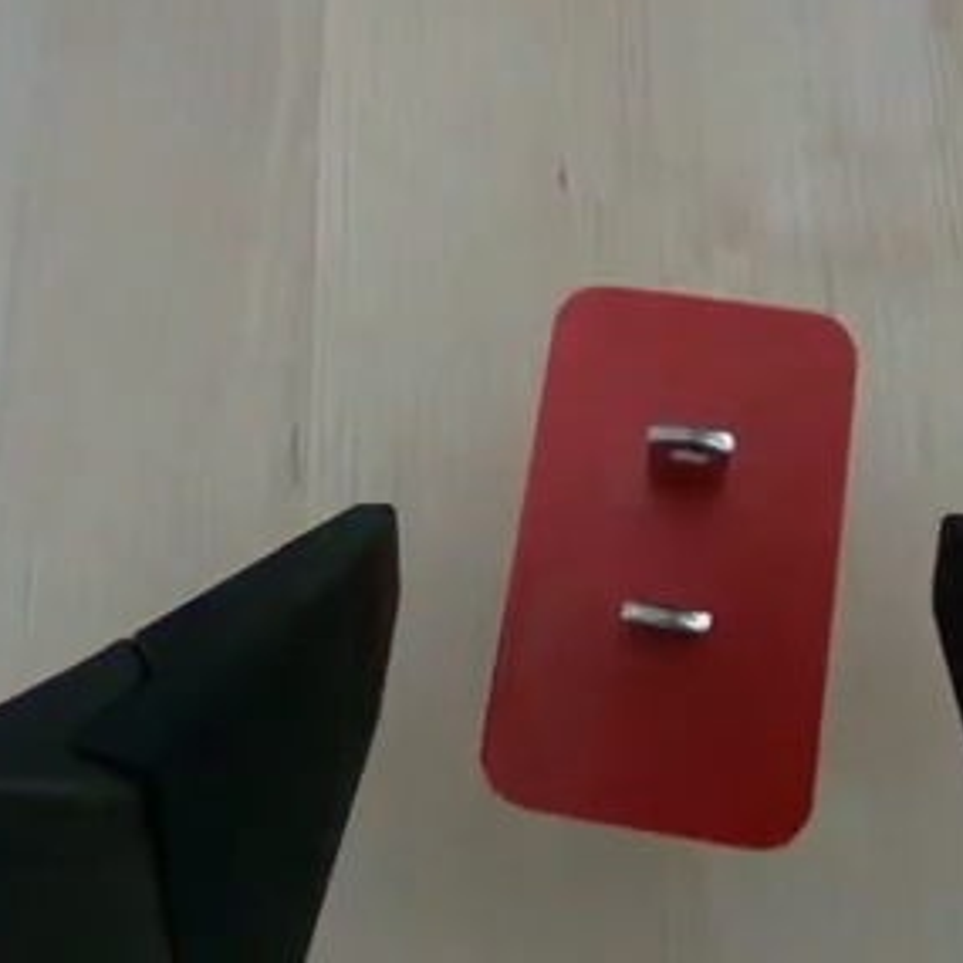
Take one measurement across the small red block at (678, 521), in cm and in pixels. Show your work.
Physical size ≈ 4.6 cm
Edge pixels: (640, 828), (707, 298)
Size in pixels = √((707 - 640)² + (828 - 298)²) = 534 px
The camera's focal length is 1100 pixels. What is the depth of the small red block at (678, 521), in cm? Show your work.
Distance from the camera = focal length × physical size / size in pixels = 1100 × 4.6 / 534 = 9.5 cm
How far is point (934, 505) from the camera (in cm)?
14.8
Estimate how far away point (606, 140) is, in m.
0.166
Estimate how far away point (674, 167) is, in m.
0.164
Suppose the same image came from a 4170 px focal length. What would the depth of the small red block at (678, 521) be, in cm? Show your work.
Distance from the camera = focal length × physical size / size in pixels = 4170 × 4.6 / 534 = 35.9 cm
